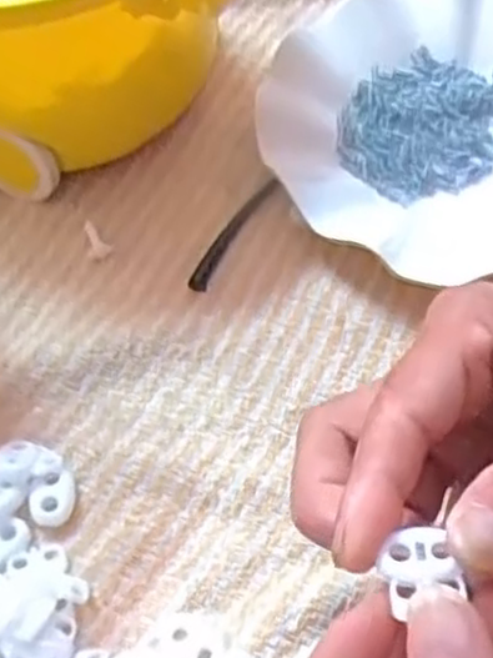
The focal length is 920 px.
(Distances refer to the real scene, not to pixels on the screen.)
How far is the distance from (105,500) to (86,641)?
1.91 inches

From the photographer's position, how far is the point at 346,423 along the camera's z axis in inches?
10.33

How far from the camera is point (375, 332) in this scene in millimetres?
358

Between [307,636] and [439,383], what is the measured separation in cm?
10.2

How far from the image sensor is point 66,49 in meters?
0.340

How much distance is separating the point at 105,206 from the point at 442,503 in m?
0.199

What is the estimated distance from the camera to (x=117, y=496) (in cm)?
32.7

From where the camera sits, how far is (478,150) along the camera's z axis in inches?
16.04

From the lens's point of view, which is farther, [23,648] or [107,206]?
[107,206]

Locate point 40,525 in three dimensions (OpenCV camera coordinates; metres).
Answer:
(-0.069, 0.066, 0.318)

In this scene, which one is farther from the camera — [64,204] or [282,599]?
[64,204]

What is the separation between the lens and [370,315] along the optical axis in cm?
36.2

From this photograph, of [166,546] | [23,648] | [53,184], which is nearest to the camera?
[23,648]

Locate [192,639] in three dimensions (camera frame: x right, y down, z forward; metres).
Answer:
(-0.017, 0.098, 0.294)

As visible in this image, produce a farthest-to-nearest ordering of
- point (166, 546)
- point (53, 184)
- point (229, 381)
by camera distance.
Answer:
point (53, 184) → point (229, 381) → point (166, 546)

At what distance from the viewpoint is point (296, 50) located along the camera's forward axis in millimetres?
425

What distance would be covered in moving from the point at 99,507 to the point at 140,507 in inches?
0.57

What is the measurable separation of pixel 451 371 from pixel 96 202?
0.680 feet

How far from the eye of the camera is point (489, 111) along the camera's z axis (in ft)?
1.371

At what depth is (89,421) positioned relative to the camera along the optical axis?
344mm

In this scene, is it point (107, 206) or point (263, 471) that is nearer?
point (263, 471)

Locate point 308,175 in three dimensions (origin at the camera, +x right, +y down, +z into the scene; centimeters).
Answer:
(2.6, -6.4, 38.5)

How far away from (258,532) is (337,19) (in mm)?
254
